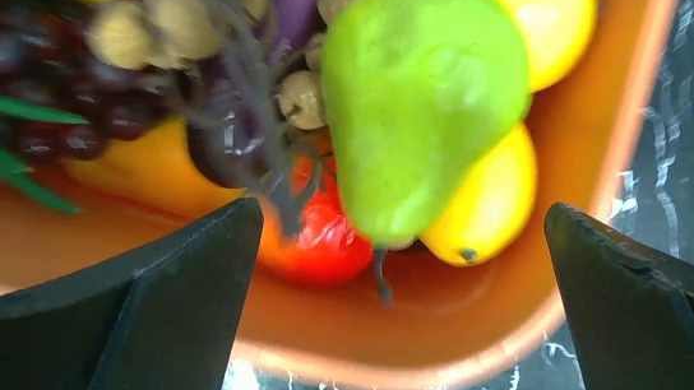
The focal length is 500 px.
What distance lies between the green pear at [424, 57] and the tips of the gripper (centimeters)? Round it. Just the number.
5
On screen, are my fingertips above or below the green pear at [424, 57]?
below
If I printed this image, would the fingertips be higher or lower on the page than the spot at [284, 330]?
higher
